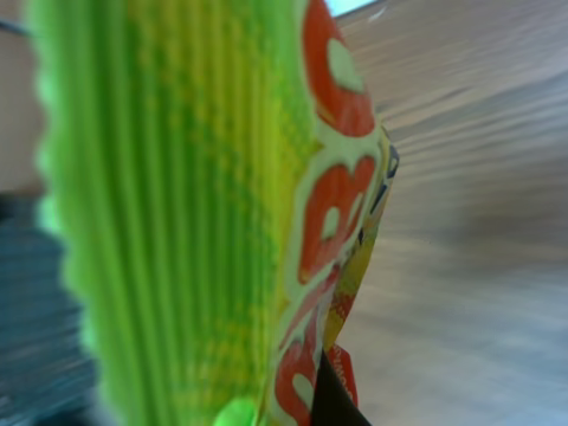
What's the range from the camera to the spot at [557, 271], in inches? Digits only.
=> 10.2
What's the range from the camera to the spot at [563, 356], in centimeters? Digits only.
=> 25.8
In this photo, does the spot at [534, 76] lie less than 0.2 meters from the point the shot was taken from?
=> no
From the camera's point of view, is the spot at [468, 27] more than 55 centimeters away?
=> no
